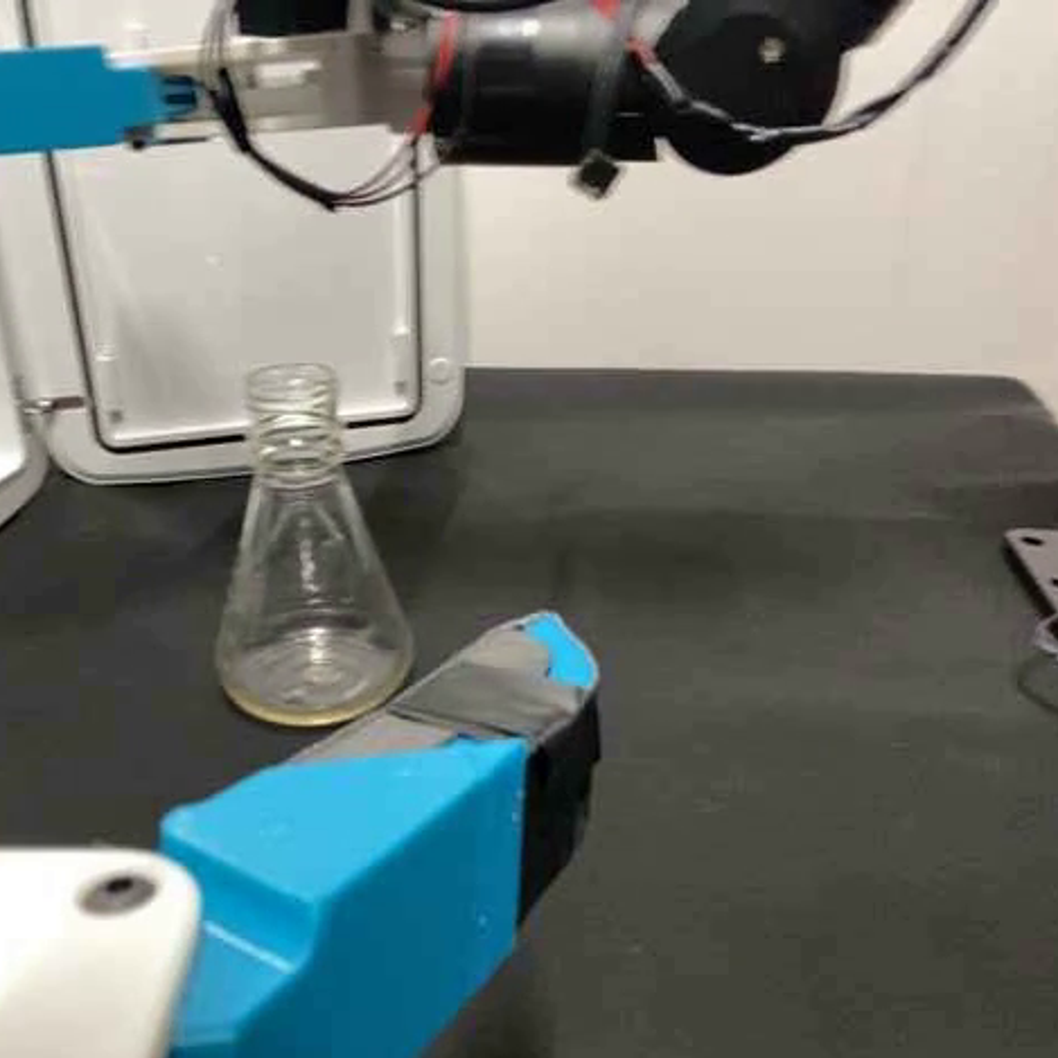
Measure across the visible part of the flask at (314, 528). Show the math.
Real span ≈ 13.9 cm
Edge pixels: (314, 364), (314, 725)
Apparent span = 725 - 364 = 361 px
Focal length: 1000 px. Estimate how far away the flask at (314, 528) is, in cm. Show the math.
Depth = focal length · real span / apparent span = 1000 · 13.9 / 361 = 38.5 cm
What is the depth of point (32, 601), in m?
0.51
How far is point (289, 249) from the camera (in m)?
0.61
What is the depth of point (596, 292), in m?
0.78
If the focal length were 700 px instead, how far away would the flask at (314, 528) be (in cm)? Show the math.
Depth = focal length · real span / apparent span = 700 · 13.9 / 361 = 27.0 cm
